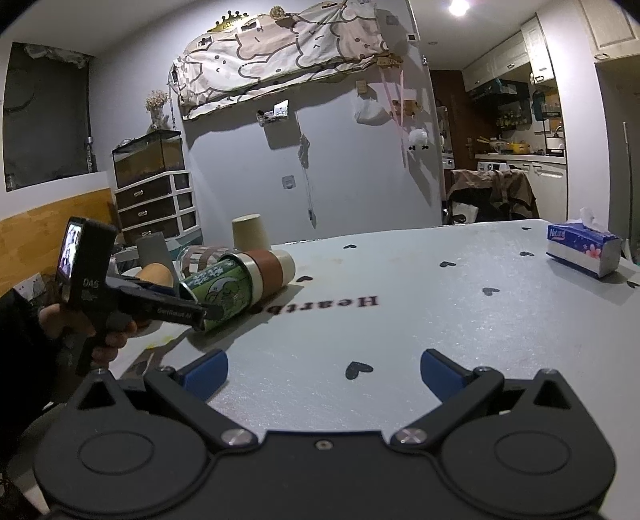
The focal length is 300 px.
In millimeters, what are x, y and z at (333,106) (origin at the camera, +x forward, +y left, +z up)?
(1133, -28, 739)

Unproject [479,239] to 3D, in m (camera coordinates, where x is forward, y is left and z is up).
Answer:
(0.555, -0.314, 0.079)

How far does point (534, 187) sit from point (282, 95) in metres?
1.99

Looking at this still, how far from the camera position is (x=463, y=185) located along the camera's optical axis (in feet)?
3.85

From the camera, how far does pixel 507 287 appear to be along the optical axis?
0.35 meters

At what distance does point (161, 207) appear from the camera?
1123 millimetres

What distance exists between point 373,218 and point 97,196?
4.798ft

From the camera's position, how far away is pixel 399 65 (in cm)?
101.4

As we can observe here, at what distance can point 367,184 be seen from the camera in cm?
125.4

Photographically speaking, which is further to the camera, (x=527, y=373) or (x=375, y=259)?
(x=375, y=259)

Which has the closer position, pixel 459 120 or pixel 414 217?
pixel 414 217

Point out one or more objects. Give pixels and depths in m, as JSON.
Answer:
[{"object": "green cup", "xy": [218, 290], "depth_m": 0.352}, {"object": "table", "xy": [400, 320], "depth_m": 0.330}, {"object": "tissue pack", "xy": [582, 250], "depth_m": 0.326}, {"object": "brown-banded paper cup", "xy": [272, 268], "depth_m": 0.417}]

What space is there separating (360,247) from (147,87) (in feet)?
4.78

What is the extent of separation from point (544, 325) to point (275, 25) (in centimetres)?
147.1

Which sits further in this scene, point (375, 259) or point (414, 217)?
point (414, 217)

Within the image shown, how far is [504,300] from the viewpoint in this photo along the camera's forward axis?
1.061 feet

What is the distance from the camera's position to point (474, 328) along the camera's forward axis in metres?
0.28

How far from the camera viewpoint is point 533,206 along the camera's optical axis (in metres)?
1.14
